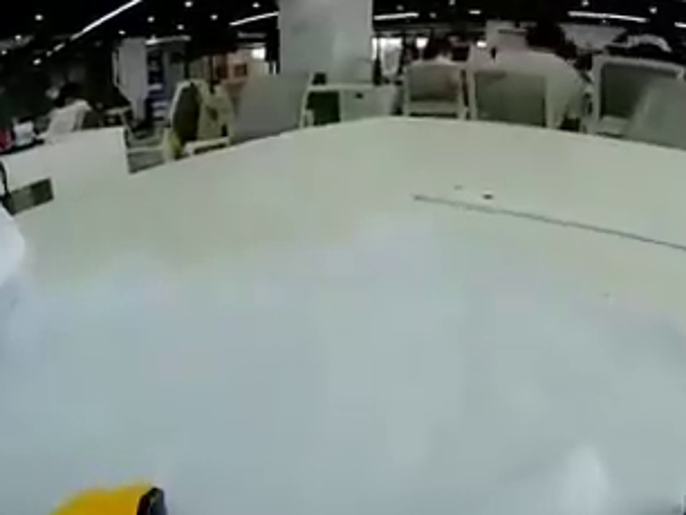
[request] Please verify whether the lens is less than 10 cm from the surface at (x=263, y=455). Yes or no?
[reply] no
[request] From this vantage point, how far off is the surface at (x=644, y=442)?
[reply] 12.1 cm
[request] Which one is closer to the lens, the surface at (x=626, y=513) or the surface at (x=498, y=222), in this image?
[reply] the surface at (x=626, y=513)
[request] What's the z-distance of the surface at (x=366, y=269) from the camera?
[reply] 26.5 cm
[request] So how far is the surface at (x=644, y=442) from the surface at (x=164, y=81)?
[reply] 631.0 cm
[request] i need the depth for the surface at (x=54, y=303)
[reply] 25.6 cm
[request] Find the distance between the surface at (x=164, y=81) and the camera.
[reply] 546.5 cm
